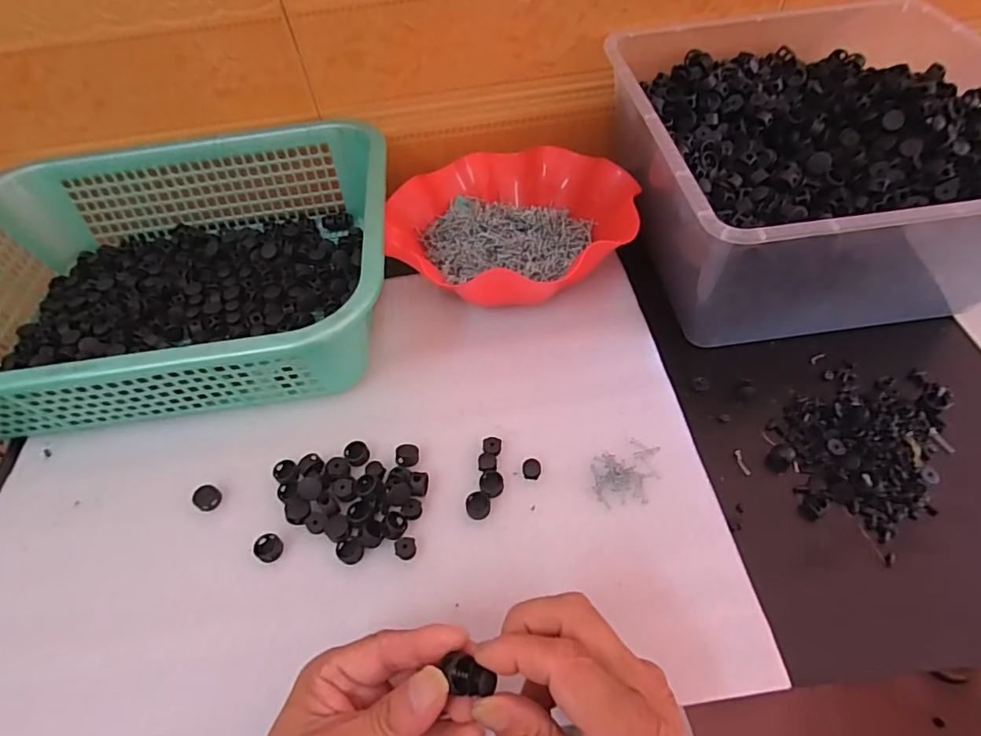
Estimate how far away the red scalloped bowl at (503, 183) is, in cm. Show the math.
Endpoints: (384, 225), (640, 225)
Actual span ≈ 23.3 cm
Span in the image = 640 - 384 = 256 px
Focal length ≈ 530 px
Distance from the camera = focal length * actual span / span in the image = 530 * 23.3 / 256 = 48.2 cm
